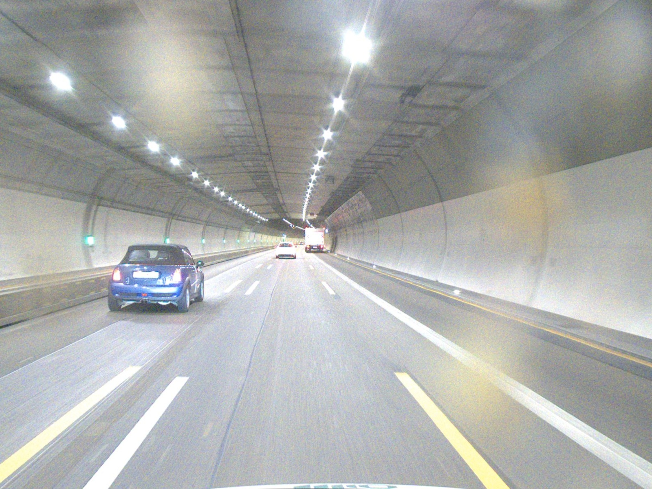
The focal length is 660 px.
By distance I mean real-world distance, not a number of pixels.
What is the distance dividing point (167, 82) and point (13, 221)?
1020cm

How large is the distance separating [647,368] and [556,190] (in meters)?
7.24

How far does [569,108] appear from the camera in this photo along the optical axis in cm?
1296

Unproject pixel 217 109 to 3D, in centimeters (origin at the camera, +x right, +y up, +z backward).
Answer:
(-326, 386, -1968)

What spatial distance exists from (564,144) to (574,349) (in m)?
5.59

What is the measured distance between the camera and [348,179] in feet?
131

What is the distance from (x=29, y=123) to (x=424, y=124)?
39.2 ft

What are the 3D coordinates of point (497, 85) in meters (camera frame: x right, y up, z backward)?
(3.91, 3.45, -15.09)

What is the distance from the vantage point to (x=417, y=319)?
43.7 feet

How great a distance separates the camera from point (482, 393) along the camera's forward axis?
6.79 meters

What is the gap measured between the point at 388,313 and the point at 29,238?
1616 cm

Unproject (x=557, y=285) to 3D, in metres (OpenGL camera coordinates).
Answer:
(5.10, -0.85, -14.64)

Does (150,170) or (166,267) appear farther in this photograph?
(150,170)

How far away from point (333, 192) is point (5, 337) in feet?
134

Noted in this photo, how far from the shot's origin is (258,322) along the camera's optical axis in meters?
12.5

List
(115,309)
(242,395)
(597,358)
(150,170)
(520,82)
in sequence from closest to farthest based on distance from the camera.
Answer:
1. (242,395)
2. (597,358)
3. (115,309)
4. (520,82)
5. (150,170)

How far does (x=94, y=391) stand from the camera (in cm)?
658

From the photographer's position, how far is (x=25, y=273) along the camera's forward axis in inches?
925

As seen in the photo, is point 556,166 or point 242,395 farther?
point 556,166

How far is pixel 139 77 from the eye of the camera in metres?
15.5

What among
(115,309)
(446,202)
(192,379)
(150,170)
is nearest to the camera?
(192,379)

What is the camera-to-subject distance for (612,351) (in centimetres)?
957

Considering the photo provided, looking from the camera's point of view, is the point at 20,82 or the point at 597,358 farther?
the point at 20,82
